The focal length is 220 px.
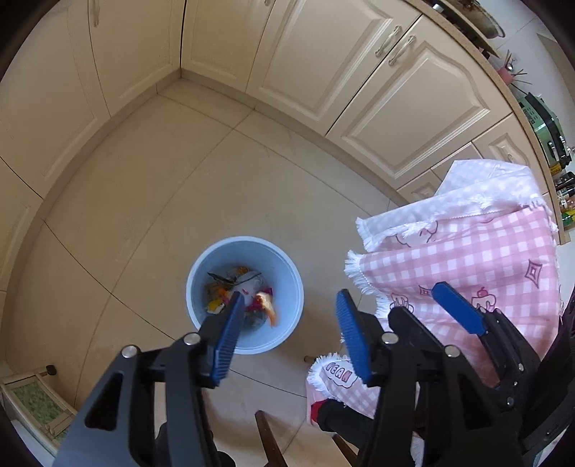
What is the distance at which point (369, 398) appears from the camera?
0.26 m

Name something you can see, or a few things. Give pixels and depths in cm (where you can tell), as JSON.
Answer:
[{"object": "tiled floor", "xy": [216, 187], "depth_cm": 73.6}, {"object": "orange peel", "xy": [268, 307], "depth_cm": 59.6}, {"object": "blue bin", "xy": [245, 295]}]

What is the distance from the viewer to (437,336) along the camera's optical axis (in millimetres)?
199

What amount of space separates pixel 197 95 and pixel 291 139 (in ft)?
1.69

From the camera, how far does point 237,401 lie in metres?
0.56

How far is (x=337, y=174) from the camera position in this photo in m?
0.93

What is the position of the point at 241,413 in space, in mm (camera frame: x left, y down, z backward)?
(158, 572, -553)

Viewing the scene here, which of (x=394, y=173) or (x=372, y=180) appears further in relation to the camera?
(x=372, y=180)

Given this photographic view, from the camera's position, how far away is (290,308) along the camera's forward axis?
49.3 cm

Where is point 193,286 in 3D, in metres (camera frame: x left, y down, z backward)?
(0.195, 0.094, -0.415)

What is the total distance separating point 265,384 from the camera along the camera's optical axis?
61.0 cm

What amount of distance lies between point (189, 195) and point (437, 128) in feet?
2.92

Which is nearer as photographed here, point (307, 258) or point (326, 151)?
point (307, 258)

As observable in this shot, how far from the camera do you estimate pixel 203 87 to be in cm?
83.8

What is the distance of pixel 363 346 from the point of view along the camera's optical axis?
0.238 ft

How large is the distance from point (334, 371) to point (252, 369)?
36.5cm

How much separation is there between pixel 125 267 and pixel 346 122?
3.070 ft

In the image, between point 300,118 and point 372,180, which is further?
point 372,180
